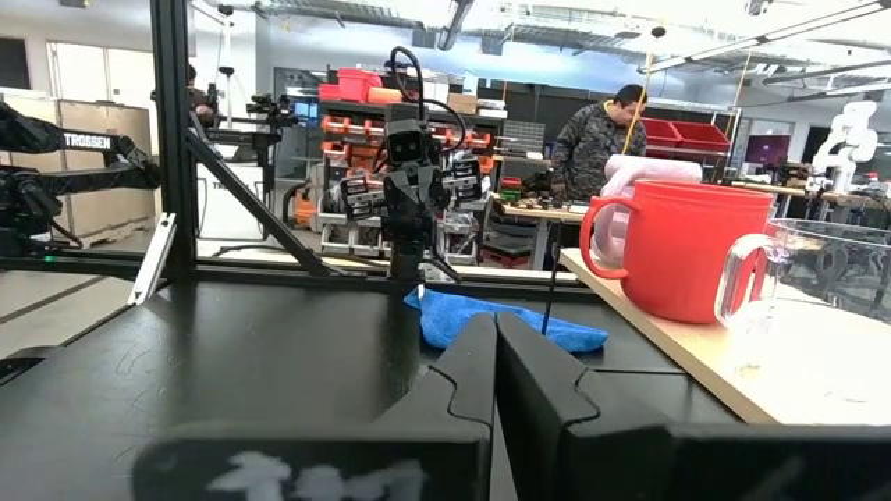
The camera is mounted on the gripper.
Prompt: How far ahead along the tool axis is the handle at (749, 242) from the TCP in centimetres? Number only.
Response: 10.4

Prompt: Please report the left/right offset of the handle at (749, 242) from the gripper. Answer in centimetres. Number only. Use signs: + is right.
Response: 13.3

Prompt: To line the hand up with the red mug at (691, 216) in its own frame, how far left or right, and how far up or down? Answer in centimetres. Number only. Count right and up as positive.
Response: [14.8, -2.6]

